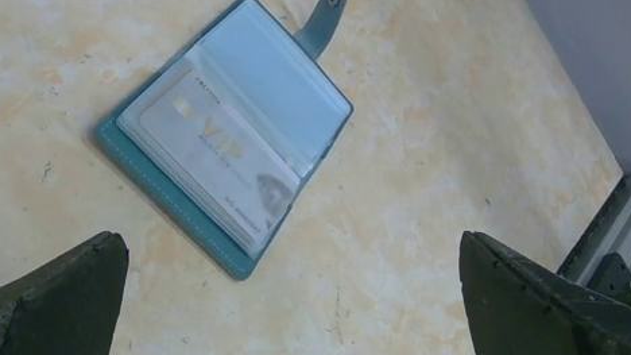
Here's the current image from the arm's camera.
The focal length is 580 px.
Q1. If this photo were printed across a two-page spread, which page would the pale credit card at (219,151) be on, left or right? Format: JSON
A1. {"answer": "left"}

Q2. Want the pale credit card at (219,151) closer to the image centre? Push it from which side, left or right? Format: JSON
A2. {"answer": "left"}

